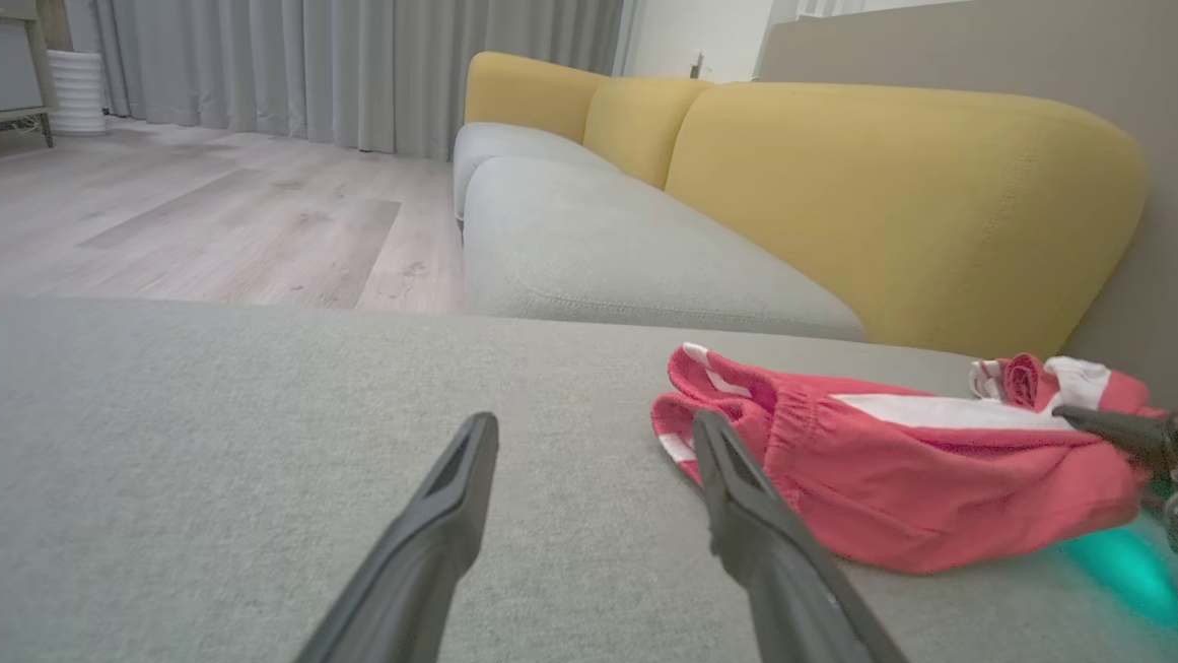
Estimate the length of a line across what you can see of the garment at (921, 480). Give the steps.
Physical size ~ 24.2 cm
Edge pixels: (656, 431), (1132, 519)
Size in the image = sqrt((1132 - 656)**2 + (519 - 431)**2) = 484 px
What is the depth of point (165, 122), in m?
2.796
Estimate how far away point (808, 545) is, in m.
0.073
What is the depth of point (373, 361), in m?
0.293
